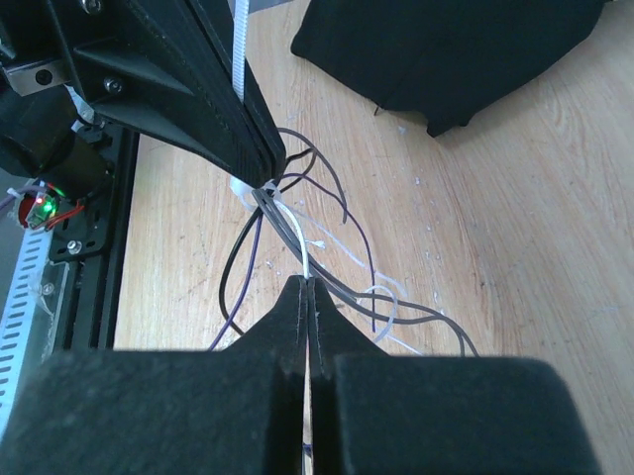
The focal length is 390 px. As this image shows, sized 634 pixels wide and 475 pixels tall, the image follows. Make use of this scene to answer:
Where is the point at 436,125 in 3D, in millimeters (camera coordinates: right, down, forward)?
(113, -111, 373)

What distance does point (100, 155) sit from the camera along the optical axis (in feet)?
1.47

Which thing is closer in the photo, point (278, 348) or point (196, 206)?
point (278, 348)

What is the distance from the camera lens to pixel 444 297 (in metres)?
0.32

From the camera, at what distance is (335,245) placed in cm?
36.2

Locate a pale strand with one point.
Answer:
(303, 249)

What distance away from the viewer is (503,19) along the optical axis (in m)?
0.36

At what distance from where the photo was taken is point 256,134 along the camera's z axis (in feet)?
0.44

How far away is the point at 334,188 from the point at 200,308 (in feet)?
0.57

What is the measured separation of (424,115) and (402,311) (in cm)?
19.2

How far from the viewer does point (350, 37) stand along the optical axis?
16.88 inches

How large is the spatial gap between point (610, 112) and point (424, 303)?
259mm

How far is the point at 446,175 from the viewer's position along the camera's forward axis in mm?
370

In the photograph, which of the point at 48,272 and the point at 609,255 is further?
the point at 48,272

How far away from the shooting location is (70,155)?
0.40 m

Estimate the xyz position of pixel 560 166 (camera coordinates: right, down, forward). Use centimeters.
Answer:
(21.8, -6.6, 34.9)

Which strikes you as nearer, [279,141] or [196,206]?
[279,141]

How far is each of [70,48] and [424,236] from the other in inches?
11.28
